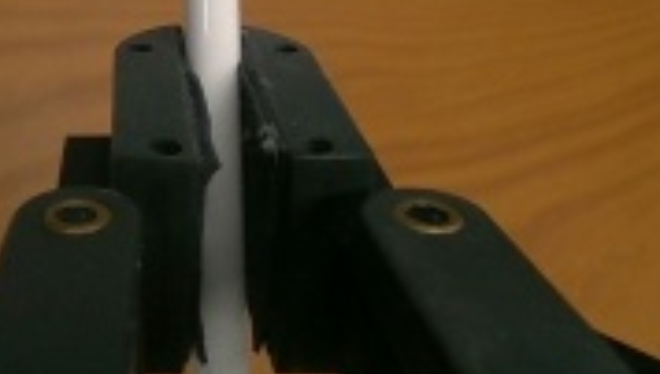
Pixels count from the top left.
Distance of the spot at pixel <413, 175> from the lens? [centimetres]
20.7 centimetres
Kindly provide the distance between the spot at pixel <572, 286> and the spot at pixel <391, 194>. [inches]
6.1 inches
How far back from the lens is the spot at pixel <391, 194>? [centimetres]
8.1 centimetres
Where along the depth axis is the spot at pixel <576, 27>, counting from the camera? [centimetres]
27.1 centimetres
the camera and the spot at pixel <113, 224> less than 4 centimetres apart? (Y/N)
N
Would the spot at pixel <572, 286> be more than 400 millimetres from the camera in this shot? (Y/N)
N
